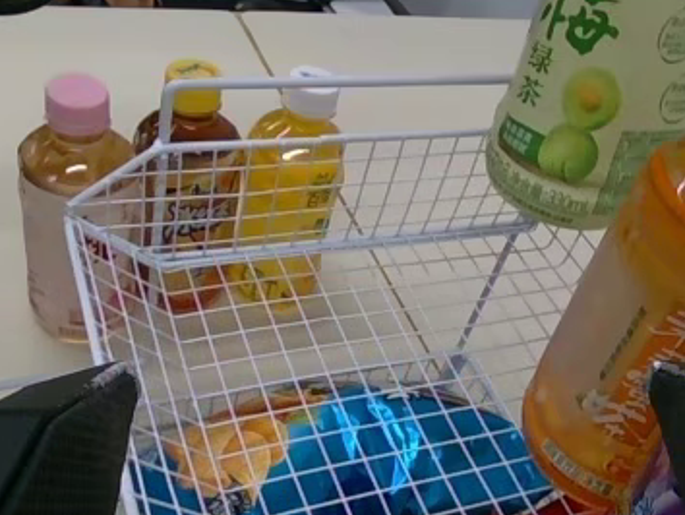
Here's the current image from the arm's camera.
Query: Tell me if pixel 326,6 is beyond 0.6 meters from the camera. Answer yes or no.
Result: yes
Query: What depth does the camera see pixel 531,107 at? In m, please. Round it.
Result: 0.26 meters
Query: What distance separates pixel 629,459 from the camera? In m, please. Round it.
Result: 0.25 meters
